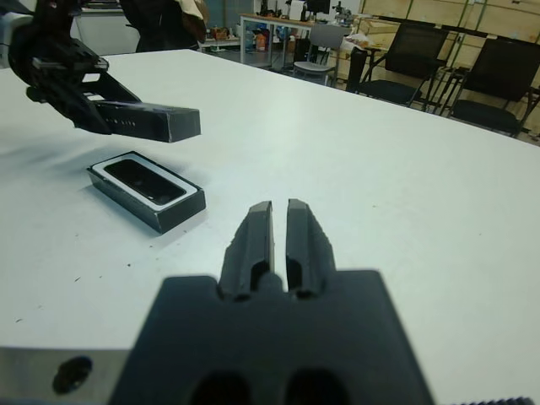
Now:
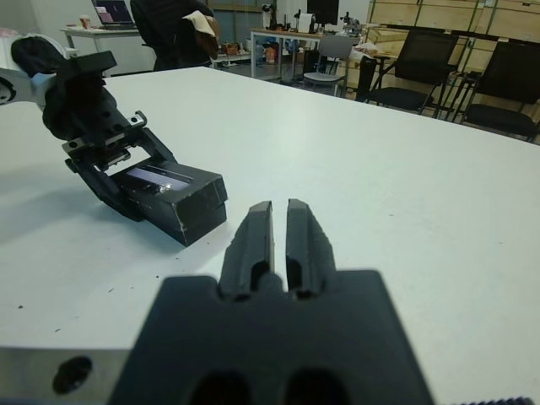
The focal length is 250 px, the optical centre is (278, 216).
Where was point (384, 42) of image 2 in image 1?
[375, 34]
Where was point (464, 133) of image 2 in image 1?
[451, 128]
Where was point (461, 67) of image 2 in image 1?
[450, 62]
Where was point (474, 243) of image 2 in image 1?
[456, 235]
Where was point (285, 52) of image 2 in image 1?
[276, 40]
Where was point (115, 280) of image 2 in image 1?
[83, 269]
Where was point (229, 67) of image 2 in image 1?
[217, 53]
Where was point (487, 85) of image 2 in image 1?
[474, 81]
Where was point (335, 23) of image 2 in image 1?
[327, 12]
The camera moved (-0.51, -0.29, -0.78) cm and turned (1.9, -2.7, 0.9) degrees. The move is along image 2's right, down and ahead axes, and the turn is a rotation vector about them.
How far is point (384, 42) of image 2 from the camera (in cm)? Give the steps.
Match in image 1: (375, 34)
Lens distortion: small
With the camera's turn undone = (375, 34) rotated by (-1.9, 2.7, -0.9) degrees = (384, 42)
Shift in x = 384 - 384 = 0 px, too small to triangulate
Depth ≈ 241.5 cm
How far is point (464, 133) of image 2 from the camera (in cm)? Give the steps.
Match in image 1: (451, 128)
Lens distortion: small
With the camera's turn undone = (451, 128) rotated by (-1.9, 2.7, -0.9) degrees = (465, 132)
Shift in x = 465 - 464 = 1 px, too small to triangulate
Depth ≈ 46.4 cm
